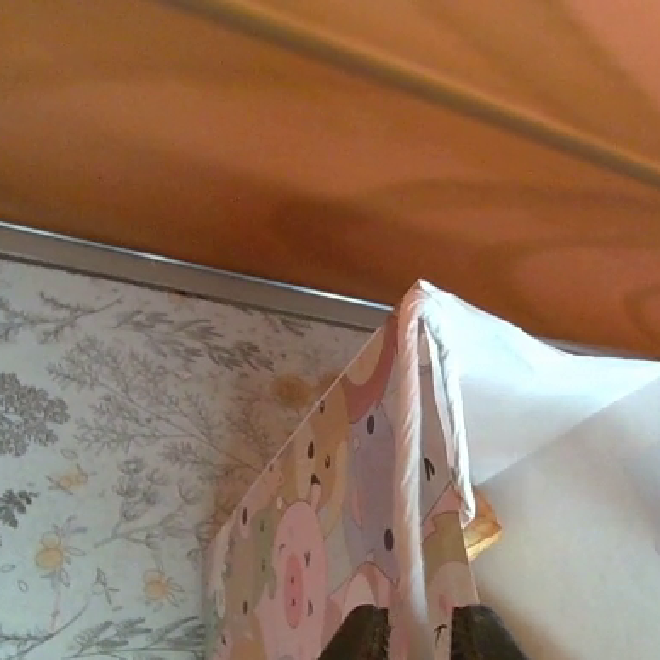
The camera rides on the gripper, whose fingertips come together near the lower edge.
[request] 3 inches forward along the gripper axis — would that still leave it short of the bag near (x=626, y=574)? (Y/N)
[reply] Y
[request] How far across, left or right, is the bag near (x=626, y=574) from the jaws?
[reply] right: 3.2 inches
